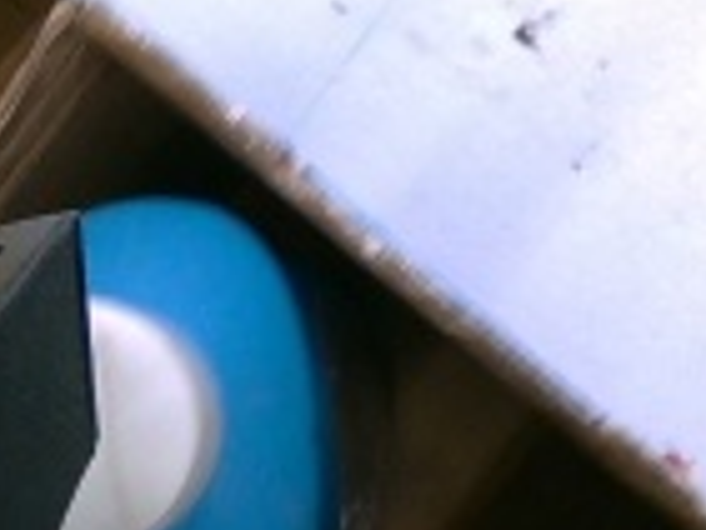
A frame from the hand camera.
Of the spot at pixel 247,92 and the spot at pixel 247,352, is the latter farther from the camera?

nope

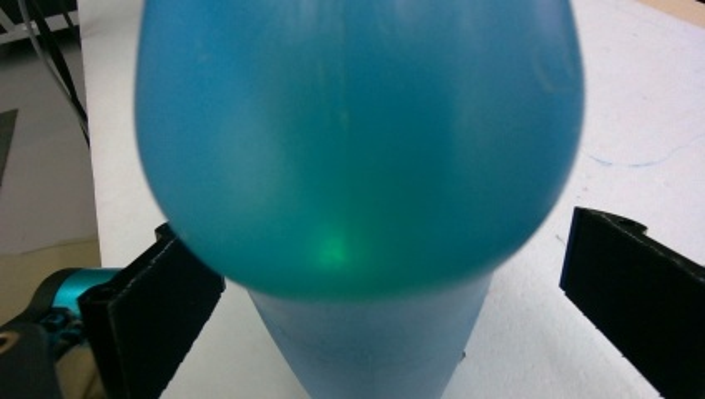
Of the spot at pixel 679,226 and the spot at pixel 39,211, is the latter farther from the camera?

yep

